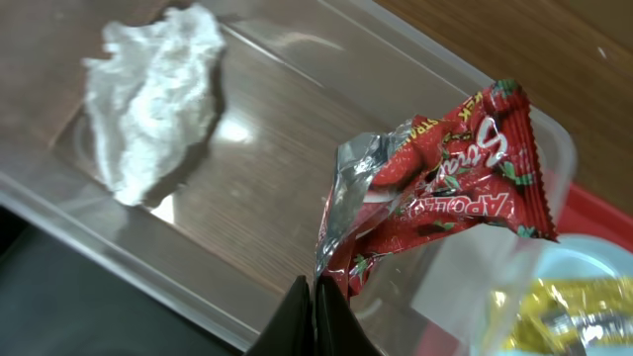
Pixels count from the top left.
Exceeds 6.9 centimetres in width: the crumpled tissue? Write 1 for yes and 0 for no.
1
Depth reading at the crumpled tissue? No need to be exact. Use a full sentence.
In this image, the depth of the crumpled tissue is roughly 22 centimetres.
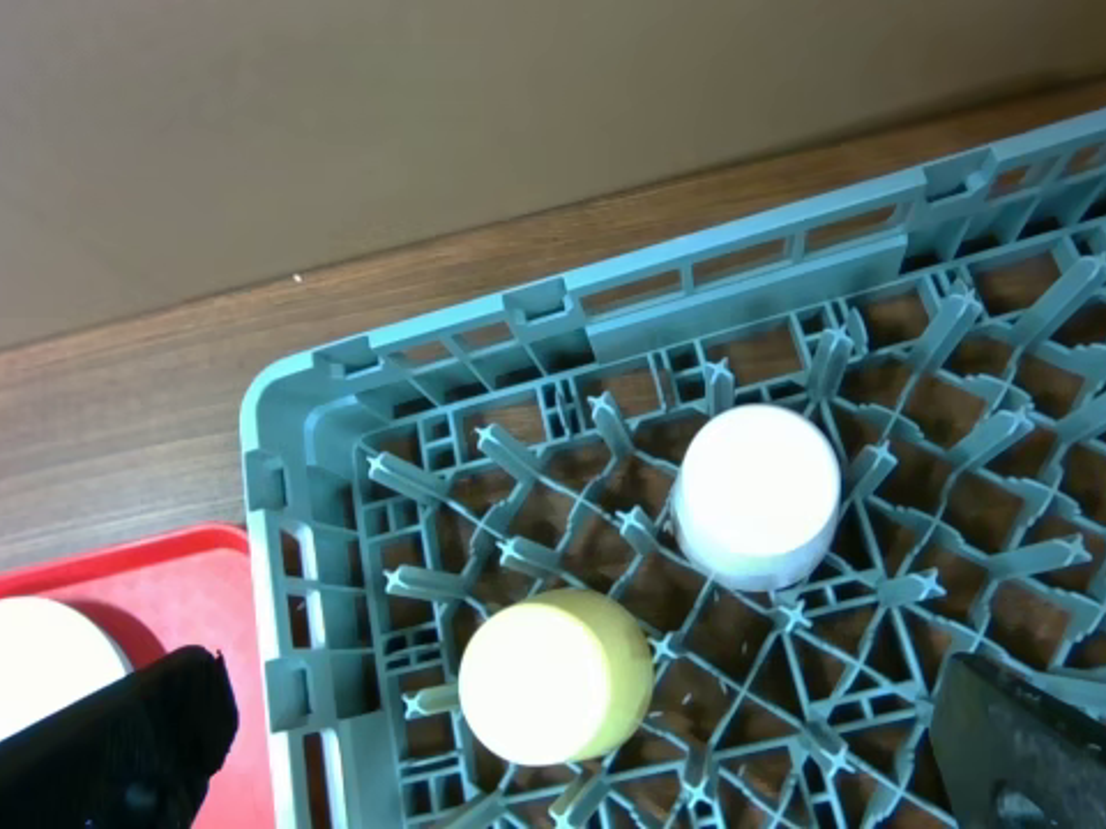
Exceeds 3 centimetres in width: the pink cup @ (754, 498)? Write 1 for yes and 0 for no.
1
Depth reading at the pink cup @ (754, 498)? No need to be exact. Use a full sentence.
In this image, the depth of the pink cup @ (754, 498) is roughly 27 centimetres.
